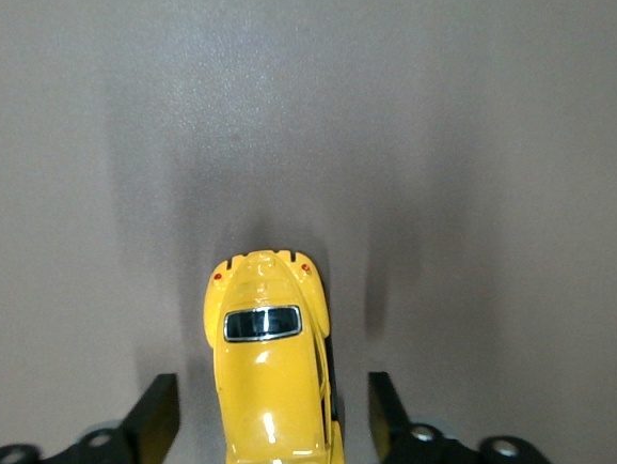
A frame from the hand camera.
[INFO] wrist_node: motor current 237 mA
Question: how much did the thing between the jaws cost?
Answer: can't tell from a photo

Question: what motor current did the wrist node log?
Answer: It logged a motor current of 237 mA.

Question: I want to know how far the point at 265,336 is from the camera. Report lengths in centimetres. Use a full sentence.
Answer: The estimated depth of the point at 265,336 from the camera is 14.2 cm.

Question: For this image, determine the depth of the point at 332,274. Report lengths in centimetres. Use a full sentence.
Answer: In this image, the depth of the point at 332,274 is roughly 17.4 cm.

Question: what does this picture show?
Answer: A yellow toy car sits on a plain grey surface between two black gripper fingers at the bottom of the frame.

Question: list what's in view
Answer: yellow toy car, two black gripper fingers, grey surface

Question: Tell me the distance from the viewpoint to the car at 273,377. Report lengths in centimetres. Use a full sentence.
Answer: The depth of the car at 273,377 is 14.2 cm.

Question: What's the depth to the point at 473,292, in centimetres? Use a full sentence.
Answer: From the viewpoint of this photo, the point at 473,292 is 17.7 cm away.

